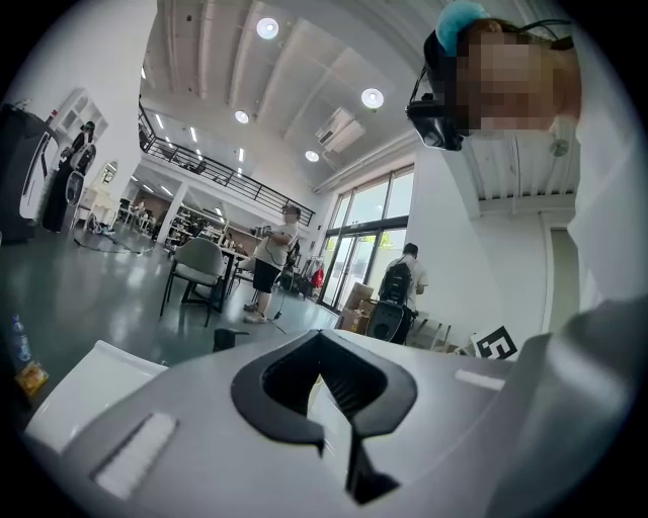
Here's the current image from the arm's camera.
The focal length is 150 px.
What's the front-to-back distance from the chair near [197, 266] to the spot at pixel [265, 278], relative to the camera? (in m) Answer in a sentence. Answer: The depth of the spot at pixel [265, 278] minus the depth of the chair near [197, 266] comes out to 0.89 m.
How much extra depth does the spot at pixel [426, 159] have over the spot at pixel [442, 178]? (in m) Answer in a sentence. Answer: With the spot at pixel [442, 178] set to zero depth, the spot at pixel [426, 159] sits at 0.44 m.
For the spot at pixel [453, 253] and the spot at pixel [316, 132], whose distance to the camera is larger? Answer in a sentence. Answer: In this photo, of the spot at pixel [453, 253] and the spot at pixel [316, 132], the more distant one is the spot at pixel [316, 132].
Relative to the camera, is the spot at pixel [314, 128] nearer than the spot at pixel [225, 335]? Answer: Nope
